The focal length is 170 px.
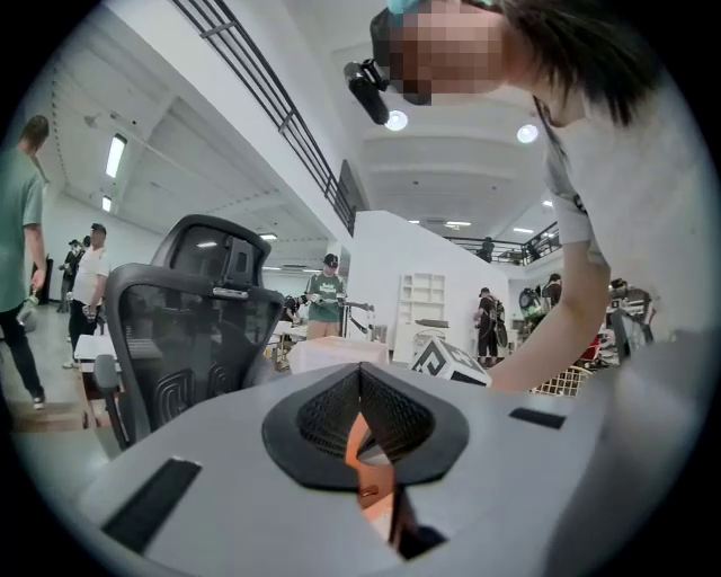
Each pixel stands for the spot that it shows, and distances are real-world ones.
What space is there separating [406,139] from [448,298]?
12.990 ft

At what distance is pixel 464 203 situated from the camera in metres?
4.807

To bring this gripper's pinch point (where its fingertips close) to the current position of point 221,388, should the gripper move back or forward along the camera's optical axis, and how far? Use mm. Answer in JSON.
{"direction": "forward", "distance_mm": 316}

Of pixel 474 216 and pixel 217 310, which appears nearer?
pixel 217 310

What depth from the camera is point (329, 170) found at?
3.043 meters

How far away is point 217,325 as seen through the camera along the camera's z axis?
14.88 inches

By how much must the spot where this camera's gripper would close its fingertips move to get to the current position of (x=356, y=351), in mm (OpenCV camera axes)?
(-26, 429, 1104)

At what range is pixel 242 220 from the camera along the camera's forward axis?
3036 millimetres

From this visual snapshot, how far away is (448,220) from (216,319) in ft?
22.053

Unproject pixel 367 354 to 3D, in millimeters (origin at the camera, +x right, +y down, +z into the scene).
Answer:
(63, 491, 1170)

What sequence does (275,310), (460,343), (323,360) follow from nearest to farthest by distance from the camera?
(275,310), (323,360), (460,343)

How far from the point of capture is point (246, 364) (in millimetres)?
507

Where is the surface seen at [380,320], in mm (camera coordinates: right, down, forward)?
(447, 726, 3523)

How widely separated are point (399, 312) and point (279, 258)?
165.91 inches

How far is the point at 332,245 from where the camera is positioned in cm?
347.0

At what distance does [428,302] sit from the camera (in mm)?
3414

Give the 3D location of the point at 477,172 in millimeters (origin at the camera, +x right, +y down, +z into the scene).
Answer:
(3290, -3166, 3640)

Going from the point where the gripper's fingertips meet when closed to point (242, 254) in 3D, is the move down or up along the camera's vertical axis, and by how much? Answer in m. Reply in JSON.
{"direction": "up", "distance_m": 0.133}

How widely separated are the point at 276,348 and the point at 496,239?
23.524 ft

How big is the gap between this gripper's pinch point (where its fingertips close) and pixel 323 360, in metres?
1.181

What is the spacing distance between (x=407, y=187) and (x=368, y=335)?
4.750 m

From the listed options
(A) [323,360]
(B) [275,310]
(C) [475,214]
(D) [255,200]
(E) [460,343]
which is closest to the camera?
(B) [275,310]

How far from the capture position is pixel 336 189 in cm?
348.2

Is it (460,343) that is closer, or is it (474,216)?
(460,343)

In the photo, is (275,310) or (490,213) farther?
(490,213)

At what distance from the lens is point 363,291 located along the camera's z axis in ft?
12.294

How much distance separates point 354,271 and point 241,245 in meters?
3.555
